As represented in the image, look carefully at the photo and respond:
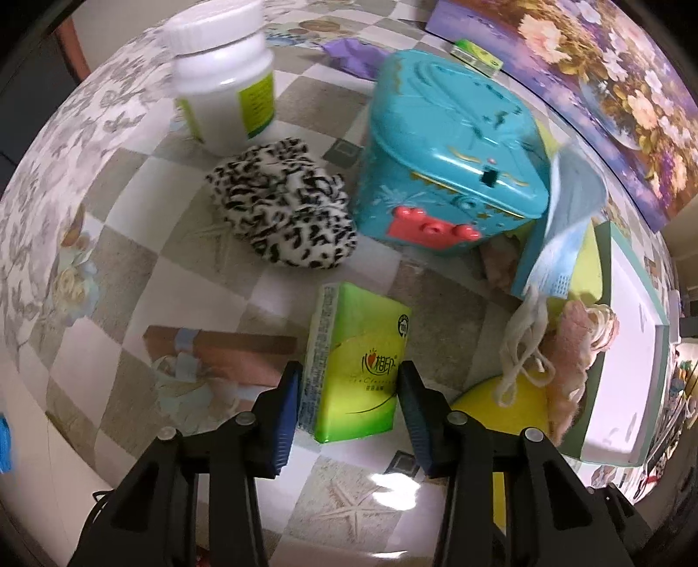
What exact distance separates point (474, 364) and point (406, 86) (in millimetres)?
152

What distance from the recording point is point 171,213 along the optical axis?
13.7cm

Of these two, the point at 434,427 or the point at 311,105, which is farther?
the point at 311,105

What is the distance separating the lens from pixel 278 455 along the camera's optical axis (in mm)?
69

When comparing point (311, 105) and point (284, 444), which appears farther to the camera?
point (311, 105)

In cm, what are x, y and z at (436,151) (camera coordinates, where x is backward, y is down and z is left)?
(-7.1, -4.6, -2.8)

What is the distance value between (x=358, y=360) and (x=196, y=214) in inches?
5.04

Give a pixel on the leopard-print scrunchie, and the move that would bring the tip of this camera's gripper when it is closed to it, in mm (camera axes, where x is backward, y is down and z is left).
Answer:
[284,214], offset (14, -74, 29)

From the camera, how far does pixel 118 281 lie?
0.125 m

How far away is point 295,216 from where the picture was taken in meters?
0.124

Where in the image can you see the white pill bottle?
(225, 74)

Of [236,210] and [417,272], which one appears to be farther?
[417,272]

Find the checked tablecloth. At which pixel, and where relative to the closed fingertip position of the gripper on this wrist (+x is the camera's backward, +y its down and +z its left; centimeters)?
[144, 205], offset (-0.4, -9.9, 13.8)

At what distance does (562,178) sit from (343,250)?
10.7 centimetres

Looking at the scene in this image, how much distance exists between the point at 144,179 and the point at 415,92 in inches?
7.21

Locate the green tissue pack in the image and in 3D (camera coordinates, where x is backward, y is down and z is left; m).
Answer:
[356,362], at (-0.106, 0.025, -0.003)

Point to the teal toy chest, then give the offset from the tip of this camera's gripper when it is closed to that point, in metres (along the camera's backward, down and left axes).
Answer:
(449, 153), offset (0.060, -0.081, -0.032)

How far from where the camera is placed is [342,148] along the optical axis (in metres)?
0.162

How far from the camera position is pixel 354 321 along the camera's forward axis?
10.7cm

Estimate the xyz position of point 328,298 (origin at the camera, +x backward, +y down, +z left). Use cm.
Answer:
(-11.1, 0.0, 0.8)

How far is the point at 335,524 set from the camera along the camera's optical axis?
120 mm

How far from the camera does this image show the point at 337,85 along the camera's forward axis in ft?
0.569
